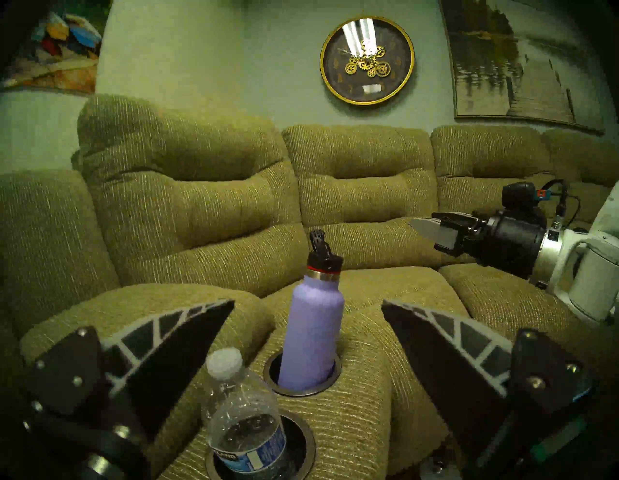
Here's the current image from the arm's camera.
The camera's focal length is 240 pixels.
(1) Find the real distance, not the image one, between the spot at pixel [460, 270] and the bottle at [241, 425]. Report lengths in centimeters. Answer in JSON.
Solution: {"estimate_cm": 96.5}
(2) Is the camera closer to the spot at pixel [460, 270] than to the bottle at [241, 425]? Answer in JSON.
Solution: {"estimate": false}
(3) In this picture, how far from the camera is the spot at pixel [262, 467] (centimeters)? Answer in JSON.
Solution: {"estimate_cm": 14.0}
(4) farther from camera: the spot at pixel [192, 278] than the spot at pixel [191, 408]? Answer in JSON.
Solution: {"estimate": true}
